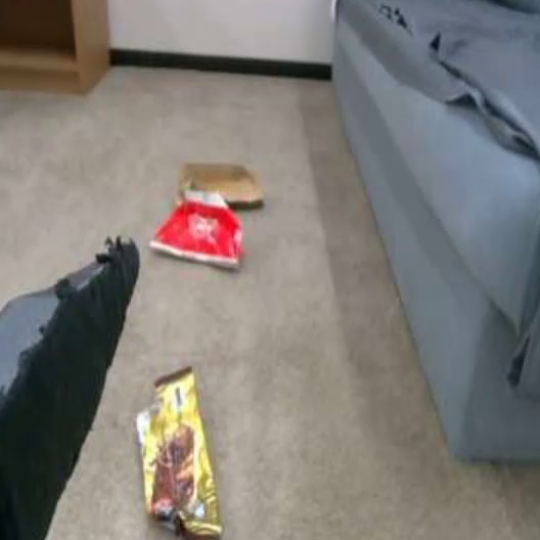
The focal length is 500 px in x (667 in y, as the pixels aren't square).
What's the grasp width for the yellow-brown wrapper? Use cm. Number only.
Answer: 7.7
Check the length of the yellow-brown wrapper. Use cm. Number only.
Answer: 17.9
